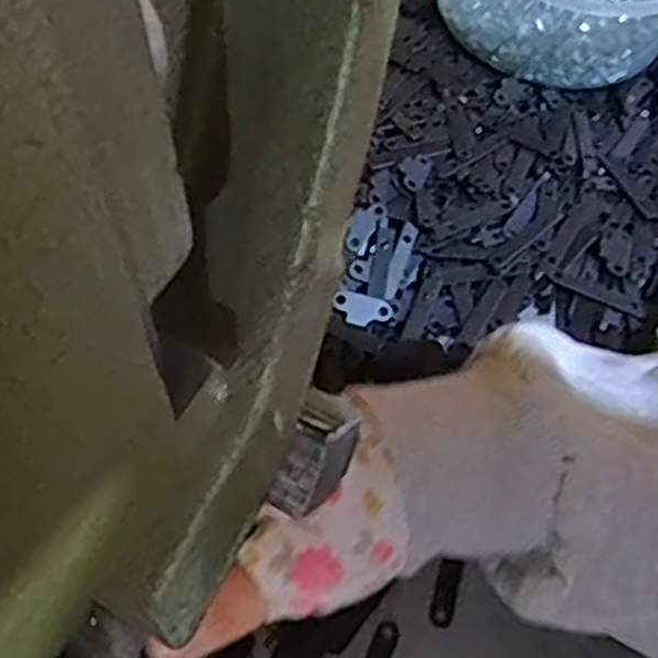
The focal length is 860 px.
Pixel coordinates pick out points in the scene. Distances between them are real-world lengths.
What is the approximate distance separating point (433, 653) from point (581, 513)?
10.4 centimetres

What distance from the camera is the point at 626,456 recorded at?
28.5 centimetres

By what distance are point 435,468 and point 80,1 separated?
0.631ft

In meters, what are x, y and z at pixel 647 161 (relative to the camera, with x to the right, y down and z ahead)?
(0.174, -0.093, 0.489)

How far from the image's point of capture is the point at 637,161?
0.49 meters

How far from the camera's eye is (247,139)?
149 mm

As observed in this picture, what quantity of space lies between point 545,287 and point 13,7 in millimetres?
352

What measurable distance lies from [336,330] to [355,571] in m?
0.16

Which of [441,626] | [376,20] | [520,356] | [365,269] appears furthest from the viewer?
[365,269]

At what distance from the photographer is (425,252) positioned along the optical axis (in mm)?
438

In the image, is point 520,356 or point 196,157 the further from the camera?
point 520,356

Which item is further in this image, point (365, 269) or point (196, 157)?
point (365, 269)

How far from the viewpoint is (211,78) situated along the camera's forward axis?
14.7 centimetres

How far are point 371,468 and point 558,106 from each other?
1.000 feet

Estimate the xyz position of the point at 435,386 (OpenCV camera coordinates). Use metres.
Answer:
(0.037, 0.019, 0.311)

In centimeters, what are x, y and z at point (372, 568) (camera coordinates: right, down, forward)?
(1.3, 7.3, 27.7)

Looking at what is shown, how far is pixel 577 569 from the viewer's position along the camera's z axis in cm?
28.4

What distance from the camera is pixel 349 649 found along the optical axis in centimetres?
35.1

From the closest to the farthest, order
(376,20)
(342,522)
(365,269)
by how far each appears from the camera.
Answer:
1. (376,20)
2. (342,522)
3. (365,269)

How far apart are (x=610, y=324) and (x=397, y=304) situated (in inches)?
3.95

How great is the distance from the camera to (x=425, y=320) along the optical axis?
1.402 ft

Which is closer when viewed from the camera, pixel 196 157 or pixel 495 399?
pixel 196 157

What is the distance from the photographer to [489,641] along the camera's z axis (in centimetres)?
35.2
